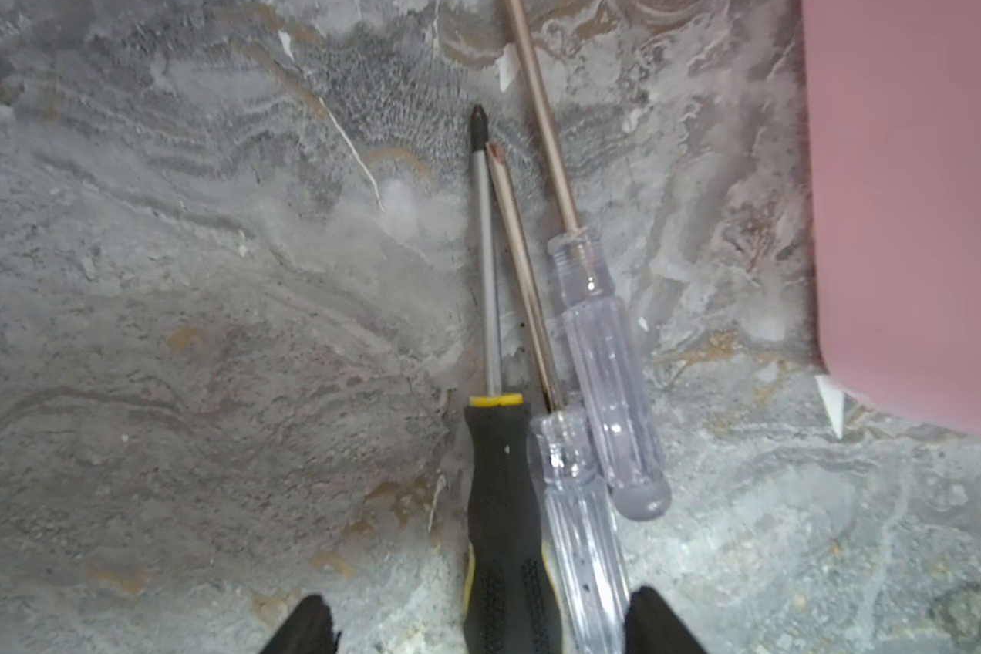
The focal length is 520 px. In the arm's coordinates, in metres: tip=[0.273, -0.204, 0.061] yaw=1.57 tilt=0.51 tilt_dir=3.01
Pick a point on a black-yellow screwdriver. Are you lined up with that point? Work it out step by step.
Black-yellow screwdriver: pixel (509, 570)
Spot straight below the gripper: (461, 546)
Error right in the image ≈ 0.011 m
Error up in the image ≈ -0.003 m
Image right, in the arm's axes = (cos(yaw), sin(yaw)) = (cos(1.57), sin(1.57)) = (0.001, 1.000)
Image up, in the arm's axes = (-sin(yaw), cos(yaw)) = (-1.000, 0.001)
Move = error right × image right + error up × image up = 0.011 × (0.001, 1.000) + (-0.003) × (-1.000, 0.001) = (0.003, 0.011) m
Goal = tip + move = (0.273, -0.204) + (0.003, 0.011) = (0.276, -0.193) m
Distance to move = √(0.003² + 0.011²) = 0.011 m
Lined up (within 0.02 m)? 0.011 < 0.02, so yes
